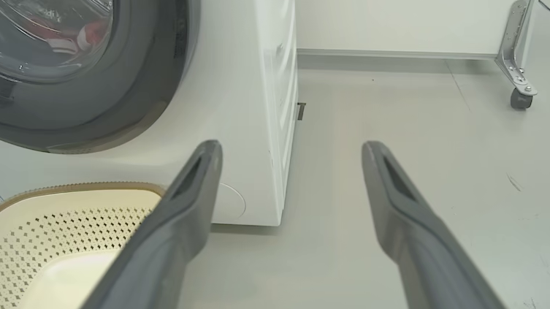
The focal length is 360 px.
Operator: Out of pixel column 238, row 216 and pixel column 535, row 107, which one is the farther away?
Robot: pixel column 535, row 107
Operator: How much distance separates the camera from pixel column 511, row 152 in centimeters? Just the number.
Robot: 77.7
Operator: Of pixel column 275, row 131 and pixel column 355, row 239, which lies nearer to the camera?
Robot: pixel column 275, row 131
